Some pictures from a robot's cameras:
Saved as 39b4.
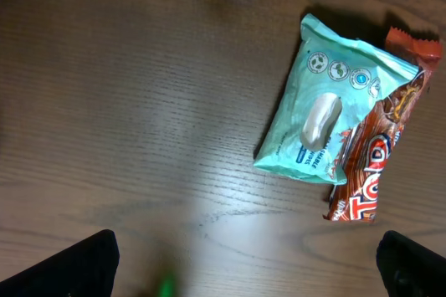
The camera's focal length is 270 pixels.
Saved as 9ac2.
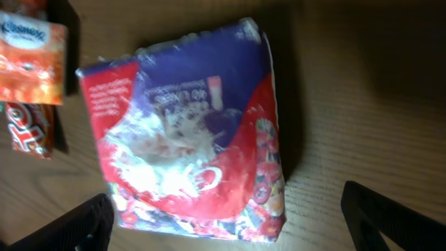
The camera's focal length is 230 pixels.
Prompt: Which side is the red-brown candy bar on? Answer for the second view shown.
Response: left

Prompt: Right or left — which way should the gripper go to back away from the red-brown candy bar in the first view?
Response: left

